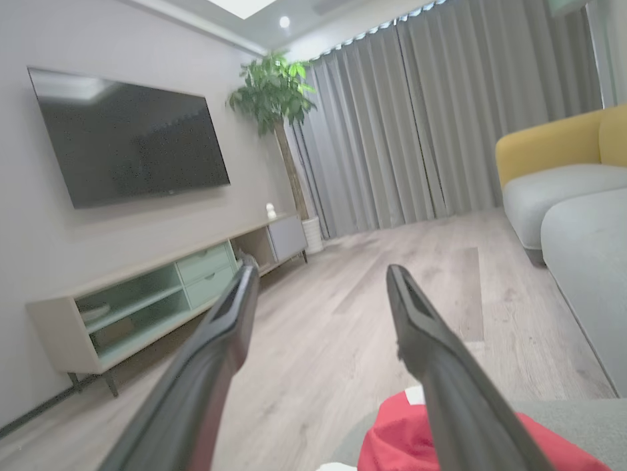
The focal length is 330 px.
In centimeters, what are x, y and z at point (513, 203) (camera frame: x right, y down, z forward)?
(114.4, -18.3, 182.9)

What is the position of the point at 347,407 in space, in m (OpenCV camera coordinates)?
(0.104, 0.521, 0.957)

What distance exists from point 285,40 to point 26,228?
10.324 ft

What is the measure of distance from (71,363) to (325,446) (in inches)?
51.72

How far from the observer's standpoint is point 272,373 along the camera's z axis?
127.6 cm

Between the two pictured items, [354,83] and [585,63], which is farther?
[354,83]

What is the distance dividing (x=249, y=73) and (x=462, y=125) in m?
2.13

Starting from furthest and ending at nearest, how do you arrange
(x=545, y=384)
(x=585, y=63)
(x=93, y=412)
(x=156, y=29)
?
(x=585, y=63)
(x=156, y=29)
(x=93, y=412)
(x=545, y=384)

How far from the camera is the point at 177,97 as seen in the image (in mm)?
2372

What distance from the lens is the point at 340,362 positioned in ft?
3.99

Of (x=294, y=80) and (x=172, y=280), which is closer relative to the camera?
(x=172, y=280)

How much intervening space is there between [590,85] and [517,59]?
2.149 ft

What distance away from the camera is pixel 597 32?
2559 mm

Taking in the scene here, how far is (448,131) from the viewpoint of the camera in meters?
3.30

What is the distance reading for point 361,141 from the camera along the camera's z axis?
3.67 m

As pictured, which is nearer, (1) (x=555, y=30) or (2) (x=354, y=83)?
(1) (x=555, y=30)

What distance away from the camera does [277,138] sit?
10.788 feet

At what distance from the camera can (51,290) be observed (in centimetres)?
159.7

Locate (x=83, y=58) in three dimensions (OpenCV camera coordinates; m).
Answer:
(-1.355, -1.045, 1.938)

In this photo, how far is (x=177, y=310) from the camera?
190.0 cm

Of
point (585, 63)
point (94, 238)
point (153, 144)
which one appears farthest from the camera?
point (585, 63)

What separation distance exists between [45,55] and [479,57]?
11.003ft

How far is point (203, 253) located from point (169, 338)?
0.58 m
